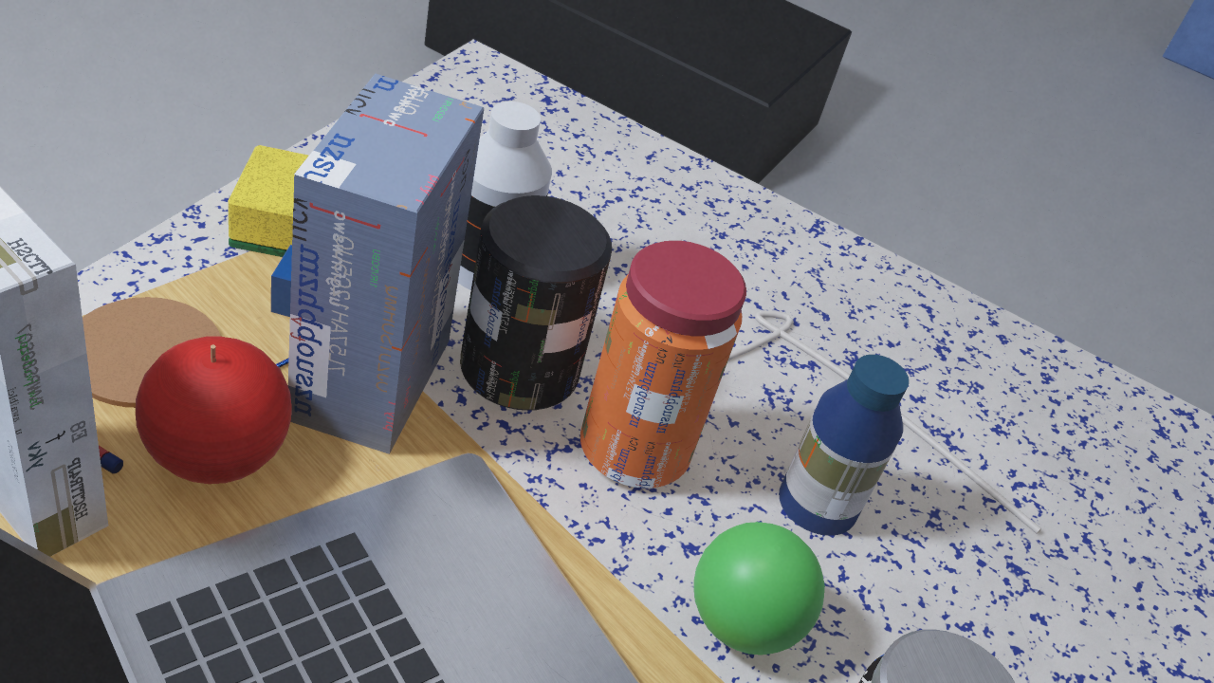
Say the depth of the box near (x=377, y=258).
About 0.599m.
Say the depth of the jar near (x=662, y=362).
About 0.636m.
Say the depth of the can near (x=533, y=301).
About 0.672m.
Say the depth of pixel (x=1149, y=499).
About 0.787m.
